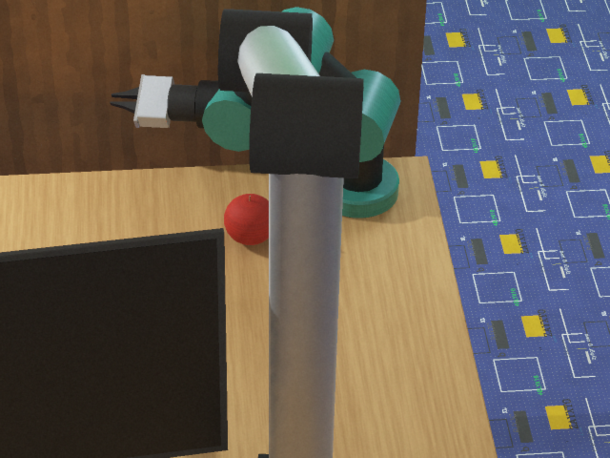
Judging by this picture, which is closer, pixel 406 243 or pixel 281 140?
pixel 281 140

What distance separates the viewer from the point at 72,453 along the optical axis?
88.47 inches

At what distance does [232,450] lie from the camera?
2494 mm

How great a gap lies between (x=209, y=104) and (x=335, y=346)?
0.894 m

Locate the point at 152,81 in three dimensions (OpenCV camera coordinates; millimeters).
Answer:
(-249, -241, 2922)

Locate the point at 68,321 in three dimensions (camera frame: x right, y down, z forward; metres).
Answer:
(-0.278, 0.108, 2.097)

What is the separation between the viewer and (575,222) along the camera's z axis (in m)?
4.190

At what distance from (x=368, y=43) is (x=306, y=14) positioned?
2.691 ft

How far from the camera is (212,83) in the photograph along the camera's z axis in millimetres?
2893

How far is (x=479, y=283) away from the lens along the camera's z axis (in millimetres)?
4026

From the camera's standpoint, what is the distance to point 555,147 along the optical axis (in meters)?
4.403

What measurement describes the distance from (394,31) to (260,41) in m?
0.936

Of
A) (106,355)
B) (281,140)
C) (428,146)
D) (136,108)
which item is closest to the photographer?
(281,140)

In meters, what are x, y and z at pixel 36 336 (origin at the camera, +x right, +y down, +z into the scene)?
(-0.316, 0.126, 2.104)

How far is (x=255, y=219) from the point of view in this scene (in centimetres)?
276.8

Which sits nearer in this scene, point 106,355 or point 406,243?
point 106,355

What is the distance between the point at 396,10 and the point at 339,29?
9.9 cm

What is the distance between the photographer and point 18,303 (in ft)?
6.776

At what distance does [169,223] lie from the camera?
2854 millimetres

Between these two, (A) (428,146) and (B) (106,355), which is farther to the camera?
(A) (428,146)

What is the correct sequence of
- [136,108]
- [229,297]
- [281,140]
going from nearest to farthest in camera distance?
1. [281,140]
2. [229,297]
3. [136,108]

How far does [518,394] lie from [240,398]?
52.04 inches

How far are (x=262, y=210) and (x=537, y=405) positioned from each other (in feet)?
3.894
